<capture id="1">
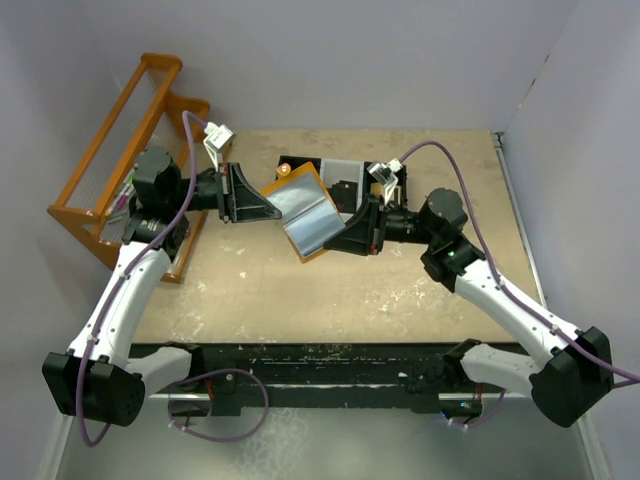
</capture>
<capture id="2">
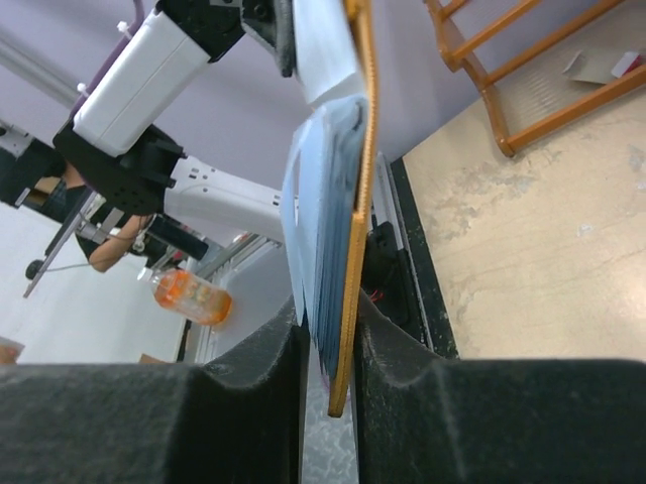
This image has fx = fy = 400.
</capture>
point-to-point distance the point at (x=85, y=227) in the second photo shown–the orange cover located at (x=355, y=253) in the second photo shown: 51 inches
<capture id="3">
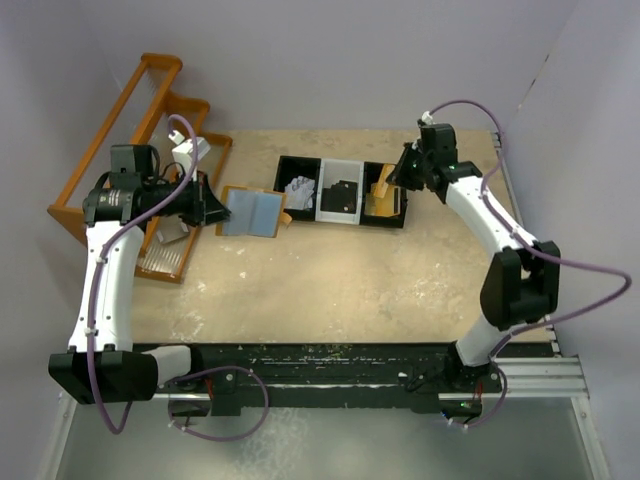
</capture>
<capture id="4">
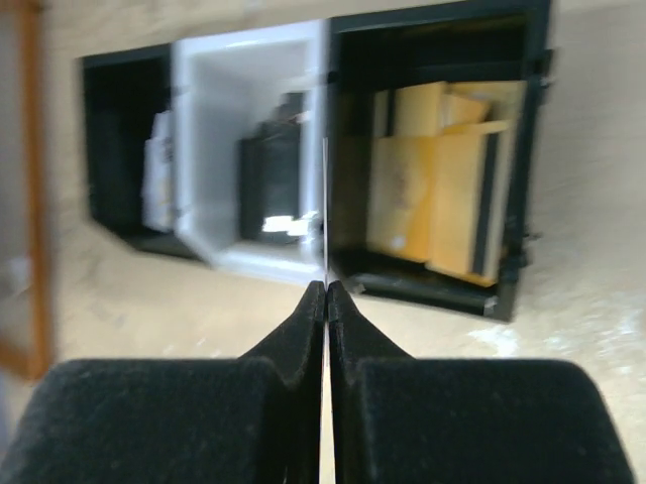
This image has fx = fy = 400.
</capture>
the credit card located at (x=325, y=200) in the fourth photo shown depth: 10 inches
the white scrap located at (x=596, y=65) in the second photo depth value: 20 inches
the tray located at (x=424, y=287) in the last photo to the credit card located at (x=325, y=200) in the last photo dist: 3 inches
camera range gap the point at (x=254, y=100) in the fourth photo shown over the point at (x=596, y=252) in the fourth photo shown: 4 inches
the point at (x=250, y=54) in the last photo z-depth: 11 inches
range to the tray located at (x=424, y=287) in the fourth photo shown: 10 inches
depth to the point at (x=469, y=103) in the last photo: 10 inches
